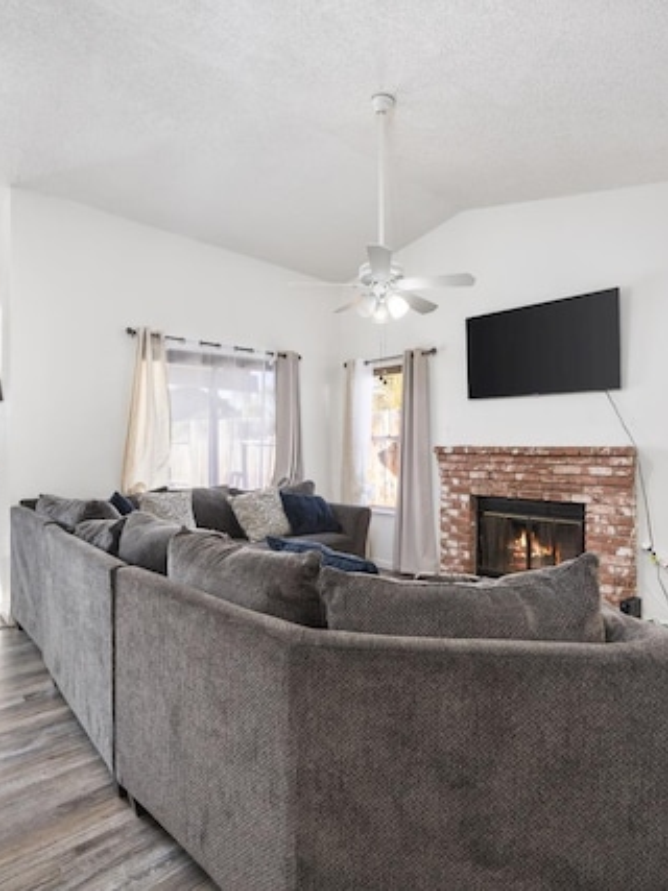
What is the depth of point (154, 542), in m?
2.178
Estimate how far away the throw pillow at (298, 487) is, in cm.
500.6
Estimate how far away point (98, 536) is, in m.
2.477
